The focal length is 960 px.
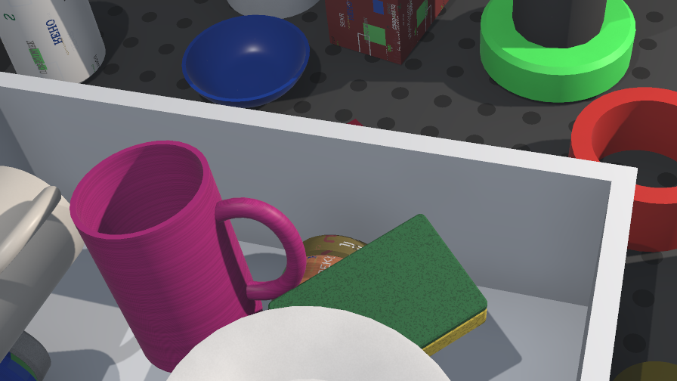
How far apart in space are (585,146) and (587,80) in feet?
0.30

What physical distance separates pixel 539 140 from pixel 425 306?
24.2cm

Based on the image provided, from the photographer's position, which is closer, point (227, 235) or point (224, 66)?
point (227, 235)

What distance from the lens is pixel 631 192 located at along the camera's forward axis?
495 millimetres

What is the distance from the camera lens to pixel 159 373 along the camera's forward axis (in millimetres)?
586

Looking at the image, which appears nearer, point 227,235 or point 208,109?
point 227,235

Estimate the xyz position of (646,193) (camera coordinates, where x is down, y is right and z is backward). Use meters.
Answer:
(0.002, 0.187, -0.585)

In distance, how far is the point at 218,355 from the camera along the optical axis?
0.46 meters

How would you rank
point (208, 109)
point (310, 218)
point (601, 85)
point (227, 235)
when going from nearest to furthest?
point (227, 235) → point (208, 109) → point (310, 218) → point (601, 85)

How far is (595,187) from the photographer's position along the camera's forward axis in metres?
0.51

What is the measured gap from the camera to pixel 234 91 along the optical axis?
0.74 metres

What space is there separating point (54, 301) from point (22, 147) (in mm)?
104

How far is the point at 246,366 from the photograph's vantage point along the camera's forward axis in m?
0.46

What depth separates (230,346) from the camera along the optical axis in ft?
1.51

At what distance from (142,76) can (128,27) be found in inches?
2.58

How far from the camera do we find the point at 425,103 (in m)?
0.72

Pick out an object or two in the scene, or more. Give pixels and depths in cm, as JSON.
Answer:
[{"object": "bowl", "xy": [246, 60], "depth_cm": 76.4}, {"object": "mug", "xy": [177, 255], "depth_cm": 45.6}]

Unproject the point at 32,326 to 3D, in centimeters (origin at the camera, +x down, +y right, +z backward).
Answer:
(8.7, -19.6, -61.7)
